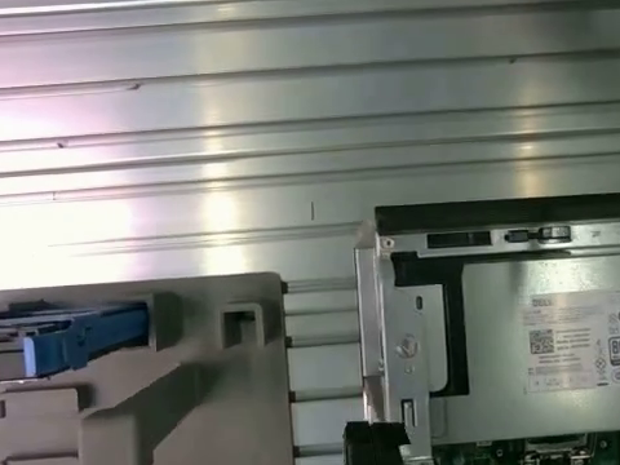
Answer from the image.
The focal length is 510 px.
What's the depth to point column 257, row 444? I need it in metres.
0.362
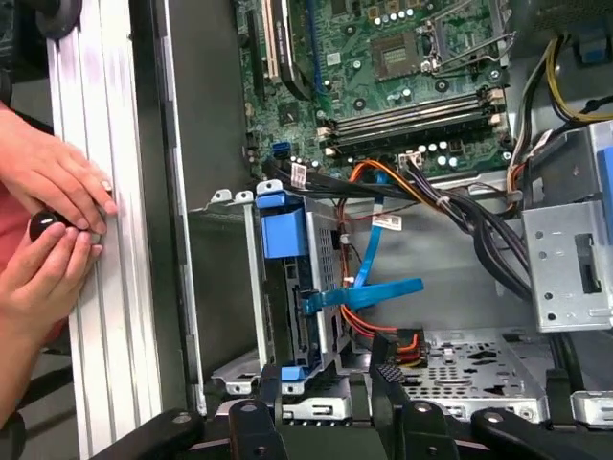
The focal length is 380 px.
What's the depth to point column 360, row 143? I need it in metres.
0.335
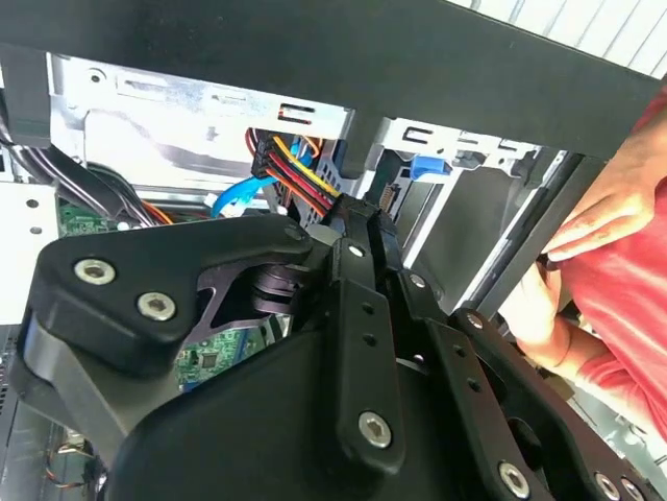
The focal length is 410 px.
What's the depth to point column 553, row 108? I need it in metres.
0.157
